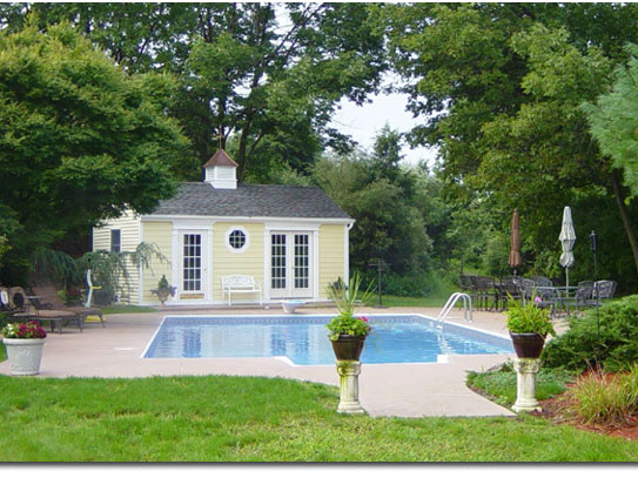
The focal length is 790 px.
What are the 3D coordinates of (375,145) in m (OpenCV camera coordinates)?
(1.12, -1.86, 15.72)

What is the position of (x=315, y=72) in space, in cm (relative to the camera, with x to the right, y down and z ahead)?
(-5, -254, 1211)

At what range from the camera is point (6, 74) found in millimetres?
9995

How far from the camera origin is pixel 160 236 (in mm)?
15205

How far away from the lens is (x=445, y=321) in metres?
12.4

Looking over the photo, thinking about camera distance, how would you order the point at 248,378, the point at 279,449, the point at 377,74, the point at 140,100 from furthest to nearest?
the point at 377,74, the point at 140,100, the point at 248,378, the point at 279,449

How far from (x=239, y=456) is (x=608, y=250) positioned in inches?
421

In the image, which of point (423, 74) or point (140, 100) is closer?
point (140, 100)

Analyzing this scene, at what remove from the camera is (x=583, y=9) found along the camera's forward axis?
40.9 feet

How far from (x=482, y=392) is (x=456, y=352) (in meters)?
3.42

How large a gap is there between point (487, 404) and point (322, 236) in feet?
33.0

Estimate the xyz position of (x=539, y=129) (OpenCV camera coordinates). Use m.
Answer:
(3.41, -1.68, 12.25)

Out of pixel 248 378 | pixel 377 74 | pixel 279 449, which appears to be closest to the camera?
pixel 279 449

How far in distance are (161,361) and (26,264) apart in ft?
13.8

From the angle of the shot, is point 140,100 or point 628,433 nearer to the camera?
point 628,433

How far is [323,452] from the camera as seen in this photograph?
15.4 feet

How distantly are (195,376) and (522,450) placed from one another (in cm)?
313

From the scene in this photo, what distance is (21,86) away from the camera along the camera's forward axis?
10284 mm

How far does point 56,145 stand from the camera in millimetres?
10432

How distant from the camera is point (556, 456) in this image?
15.0ft

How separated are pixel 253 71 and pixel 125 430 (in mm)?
7924

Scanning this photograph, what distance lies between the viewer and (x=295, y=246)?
1570 centimetres

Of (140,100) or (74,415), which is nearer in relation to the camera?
(74,415)
